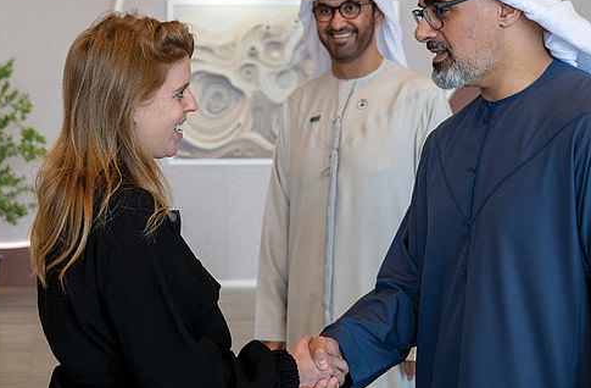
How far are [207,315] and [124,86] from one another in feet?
1.56

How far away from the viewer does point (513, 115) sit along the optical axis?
2.34 metres

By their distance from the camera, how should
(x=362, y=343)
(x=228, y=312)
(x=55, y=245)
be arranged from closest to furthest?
(x=55, y=245) < (x=362, y=343) < (x=228, y=312)

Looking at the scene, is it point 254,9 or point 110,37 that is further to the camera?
point 254,9

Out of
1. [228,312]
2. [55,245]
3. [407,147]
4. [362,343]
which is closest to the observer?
[55,245]

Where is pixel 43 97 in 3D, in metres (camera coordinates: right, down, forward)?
(-2.03, -0.78, 9.18)

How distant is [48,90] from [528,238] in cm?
746

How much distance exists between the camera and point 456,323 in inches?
91.8

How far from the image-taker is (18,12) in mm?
9098

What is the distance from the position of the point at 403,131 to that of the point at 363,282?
1.61ft

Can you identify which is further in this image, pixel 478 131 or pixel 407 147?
pixel 407 147

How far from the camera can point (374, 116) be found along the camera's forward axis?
11.8 ft

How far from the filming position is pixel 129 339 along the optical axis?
6.82 feet

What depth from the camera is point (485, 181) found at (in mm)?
2325

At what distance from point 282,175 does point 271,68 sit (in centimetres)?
548

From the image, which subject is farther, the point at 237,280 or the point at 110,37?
the point at 237,280

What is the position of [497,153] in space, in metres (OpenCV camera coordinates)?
(0.42, -0.08, 2.33)

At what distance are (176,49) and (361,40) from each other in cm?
147

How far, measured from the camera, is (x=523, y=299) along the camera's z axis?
2.18m

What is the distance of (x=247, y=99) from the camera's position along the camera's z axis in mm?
9193

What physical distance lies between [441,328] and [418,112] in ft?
4.35

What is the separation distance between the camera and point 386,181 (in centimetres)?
353

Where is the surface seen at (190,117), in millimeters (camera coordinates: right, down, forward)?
(-831, -604, 9039)
